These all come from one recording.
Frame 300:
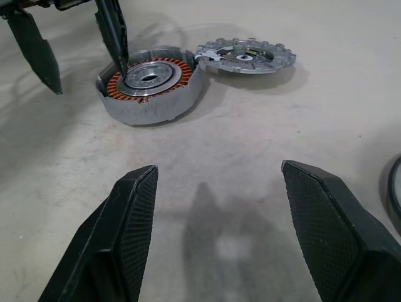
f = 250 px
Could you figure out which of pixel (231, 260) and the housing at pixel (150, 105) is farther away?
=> the housing at pixel (150, 105)
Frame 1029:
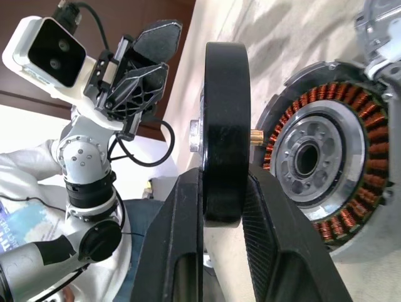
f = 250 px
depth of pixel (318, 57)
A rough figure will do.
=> 174 mm
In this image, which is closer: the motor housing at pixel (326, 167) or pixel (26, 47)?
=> the motor housing at pixel (326, 167)
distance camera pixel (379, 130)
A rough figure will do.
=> 101 mm
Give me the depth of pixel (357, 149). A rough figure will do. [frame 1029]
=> 108 mm
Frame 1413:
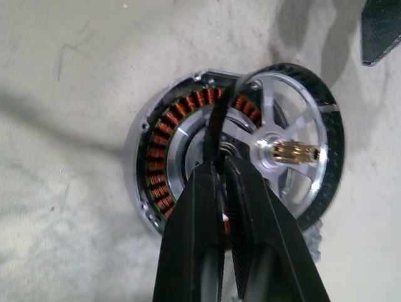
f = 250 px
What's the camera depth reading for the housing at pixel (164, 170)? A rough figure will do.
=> 122 mm
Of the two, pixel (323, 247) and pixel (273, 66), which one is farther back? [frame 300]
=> pixel (273, 66)
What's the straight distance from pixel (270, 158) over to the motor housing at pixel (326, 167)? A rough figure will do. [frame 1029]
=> 49 mm
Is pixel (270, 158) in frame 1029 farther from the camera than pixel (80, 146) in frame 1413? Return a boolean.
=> true
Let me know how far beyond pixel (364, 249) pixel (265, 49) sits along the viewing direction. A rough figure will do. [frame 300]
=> 140 mm
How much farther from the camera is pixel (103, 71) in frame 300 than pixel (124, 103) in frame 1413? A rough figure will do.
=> 49 mm
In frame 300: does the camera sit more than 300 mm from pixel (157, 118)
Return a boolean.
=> false
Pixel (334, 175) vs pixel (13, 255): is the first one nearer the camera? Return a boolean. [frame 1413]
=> false
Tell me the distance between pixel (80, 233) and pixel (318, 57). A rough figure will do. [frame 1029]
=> 329 mm
